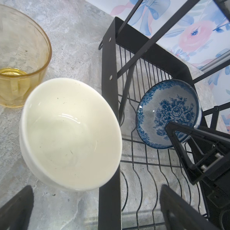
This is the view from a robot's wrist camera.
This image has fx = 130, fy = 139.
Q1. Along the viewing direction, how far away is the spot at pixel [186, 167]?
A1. about 0.183 m

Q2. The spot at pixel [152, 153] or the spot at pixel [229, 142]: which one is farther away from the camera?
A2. the spot at pixel [152, 153]

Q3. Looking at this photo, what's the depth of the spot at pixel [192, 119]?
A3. about 0.225 m

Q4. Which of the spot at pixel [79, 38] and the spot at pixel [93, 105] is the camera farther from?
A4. the spot at pixel [79, 38]

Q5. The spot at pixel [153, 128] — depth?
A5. about 0.274 m

